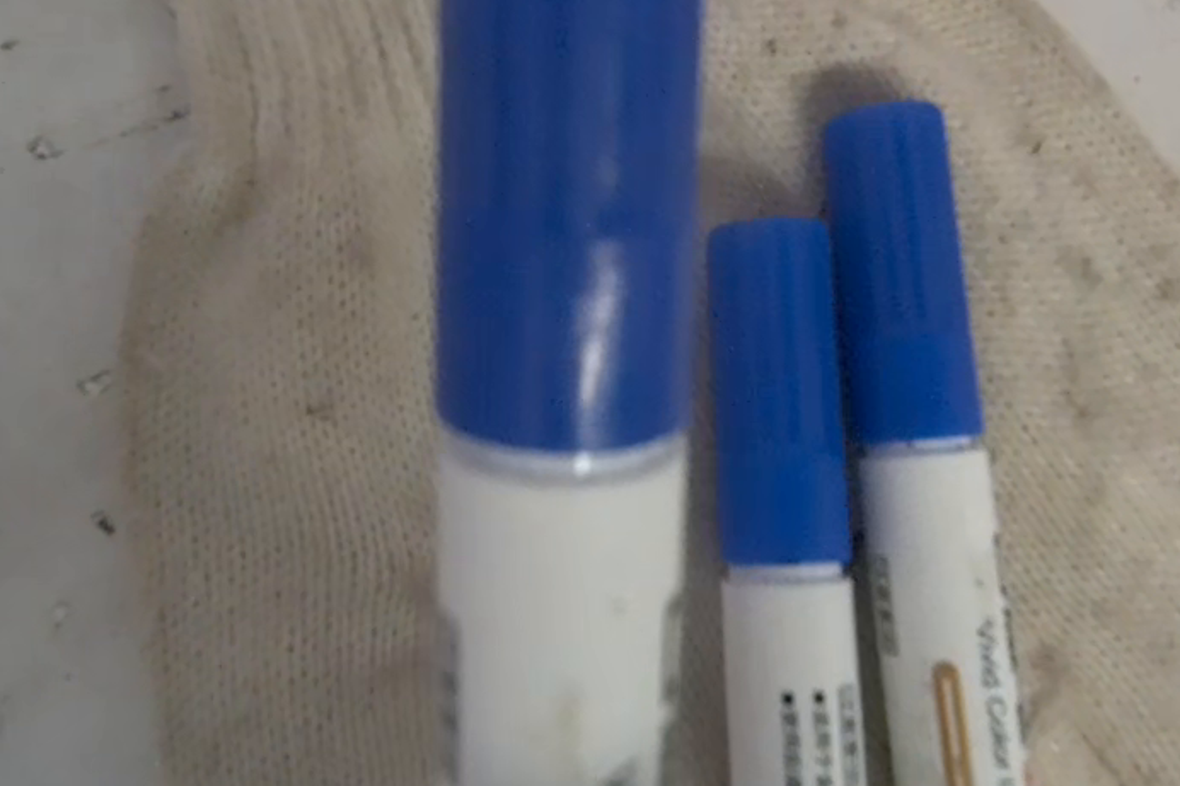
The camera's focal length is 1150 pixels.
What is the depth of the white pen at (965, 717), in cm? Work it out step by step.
Physical size ≈ 1.3 cm
Opposite edges: (890, 728), (1021, 710)
Apparent size = √((1021 − 890)² + (728 − 710)²) = 132 px
Distance = focal length × physical size ÷ apparent size = 1150 × 1.3 ÷ 132 = 11.3 cm
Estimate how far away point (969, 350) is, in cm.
12.3
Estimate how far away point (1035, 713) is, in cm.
12.8
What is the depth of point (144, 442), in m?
0.13
